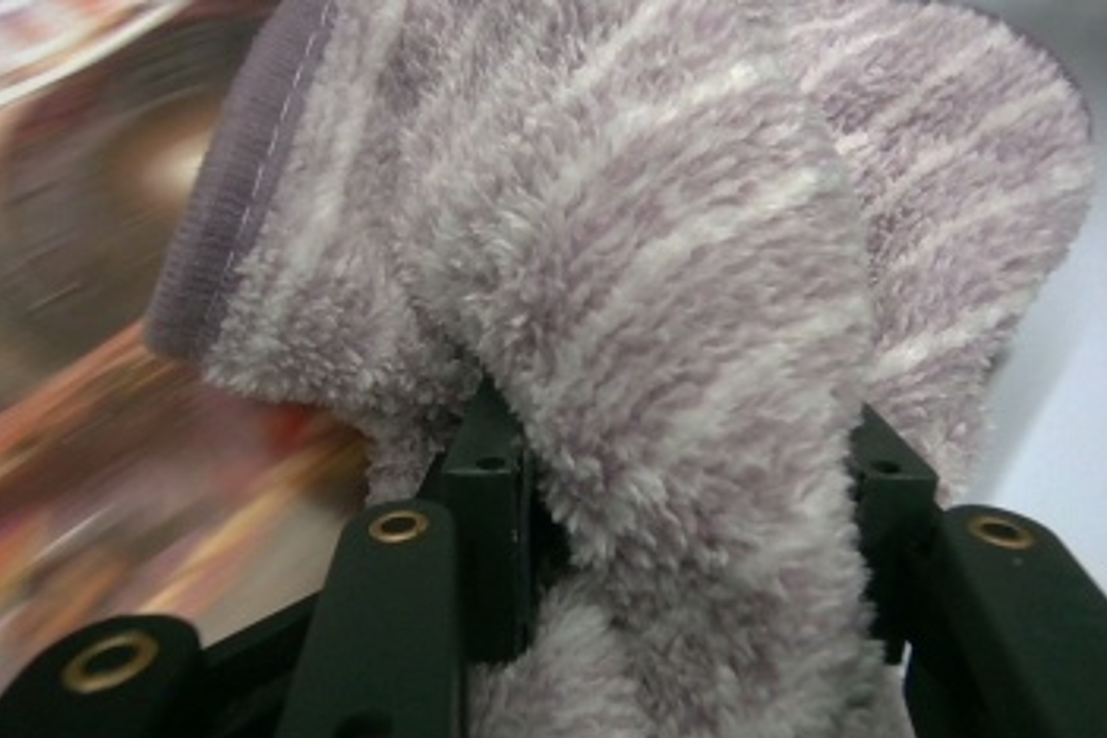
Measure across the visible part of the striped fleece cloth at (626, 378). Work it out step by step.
Real size ≈ 10.5 cm
Opposite edges: (209, 378), (988, 378)
Apparent size = 988 − 209 = 779 px
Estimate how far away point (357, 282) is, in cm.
8.7
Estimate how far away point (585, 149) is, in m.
0.075
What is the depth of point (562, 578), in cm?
7.8
